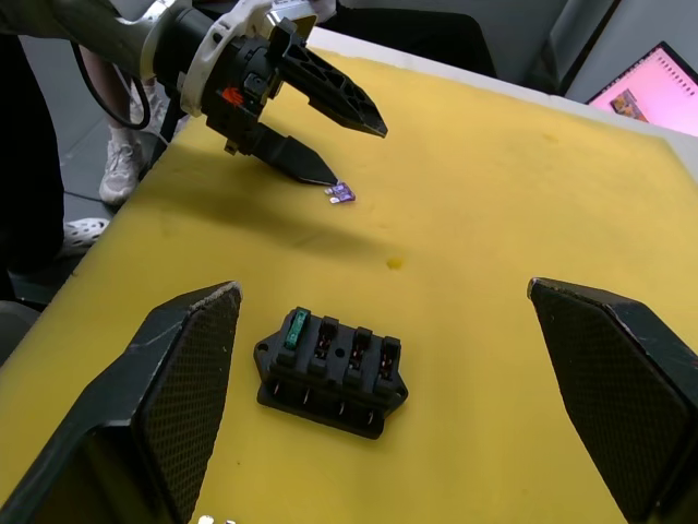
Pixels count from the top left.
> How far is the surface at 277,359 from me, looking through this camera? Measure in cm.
19.8
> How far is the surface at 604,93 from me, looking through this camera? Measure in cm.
105.0
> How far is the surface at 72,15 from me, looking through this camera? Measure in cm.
24.2
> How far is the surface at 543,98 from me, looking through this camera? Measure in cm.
57.9
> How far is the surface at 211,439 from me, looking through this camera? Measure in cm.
8.1
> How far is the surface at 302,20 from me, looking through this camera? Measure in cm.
29.4
